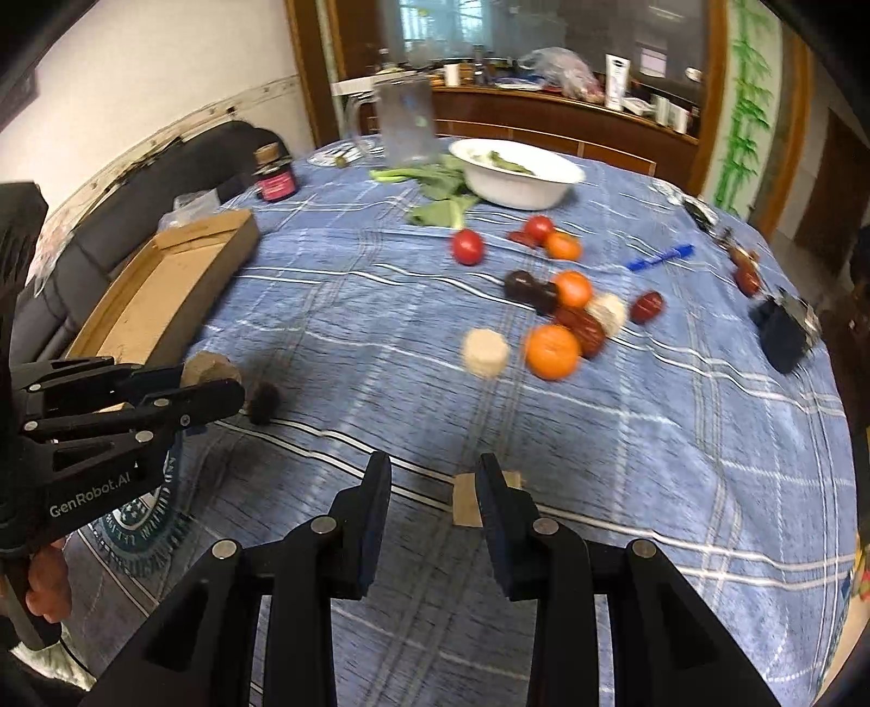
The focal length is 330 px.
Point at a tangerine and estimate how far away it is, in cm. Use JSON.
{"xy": [551, 347], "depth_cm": 18.5}
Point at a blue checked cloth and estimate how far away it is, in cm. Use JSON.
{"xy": [678, 440], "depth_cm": 15.1}
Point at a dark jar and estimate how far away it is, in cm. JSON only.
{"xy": [276, 180], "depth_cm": 38.5}
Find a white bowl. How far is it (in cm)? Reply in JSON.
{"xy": [542, 190], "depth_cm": 28.5}
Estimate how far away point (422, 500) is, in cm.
16.1
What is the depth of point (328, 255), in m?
0.30
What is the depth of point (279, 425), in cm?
19.0
